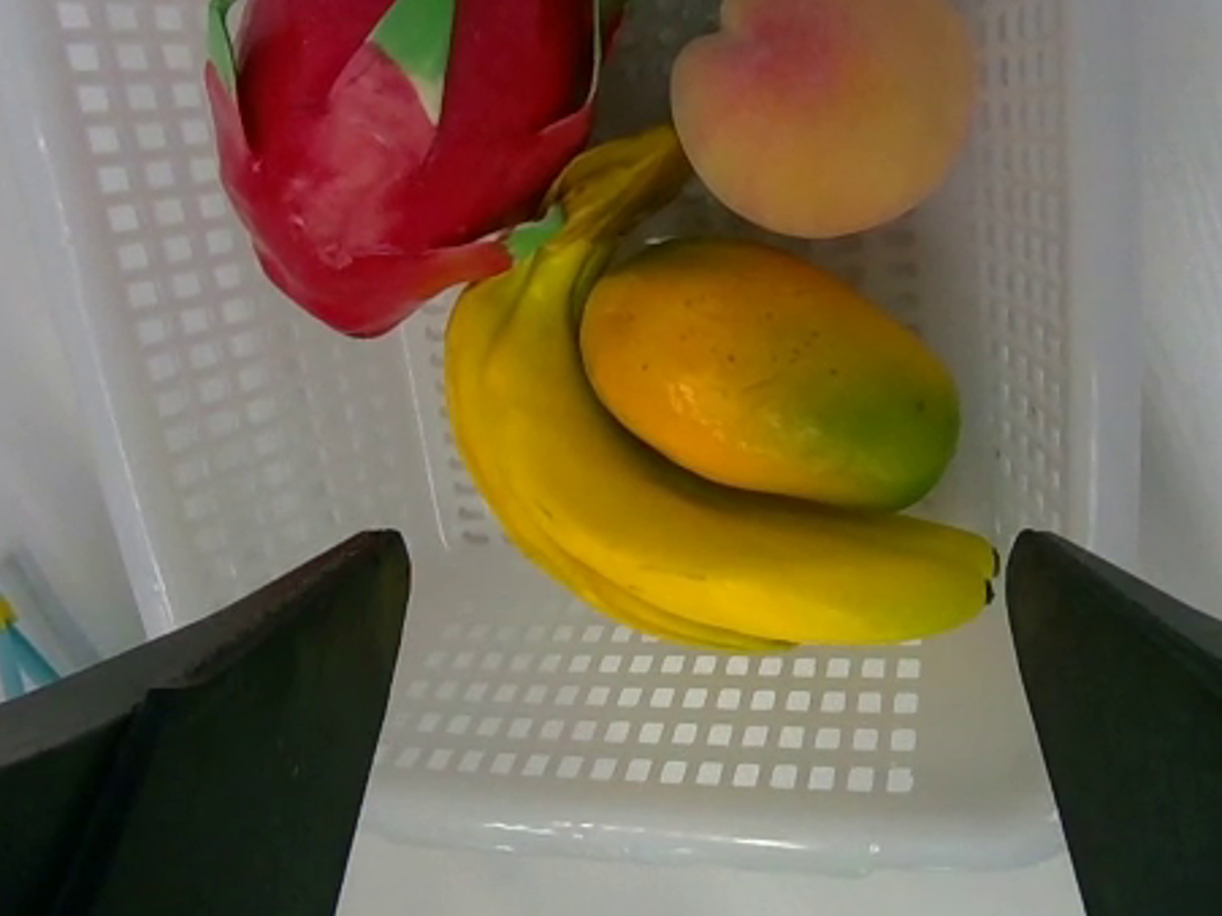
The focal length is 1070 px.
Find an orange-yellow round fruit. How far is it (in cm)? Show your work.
Location: (732, 350)
Edge pixels: (594, 289), (945, 465)
Size in the image = √((945 − 594)² + (465 − 289)²) = 393 px
True size ≈ 10.7 cm
Depth = focal length × true size ÷ size in the image = 1070 × 10.7 ÷ 393 = 29.1 cm
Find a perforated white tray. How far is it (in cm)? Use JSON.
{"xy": [261, 434], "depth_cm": 32.3}
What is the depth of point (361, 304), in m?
0.283
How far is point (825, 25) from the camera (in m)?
0.245
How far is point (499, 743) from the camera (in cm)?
31.4
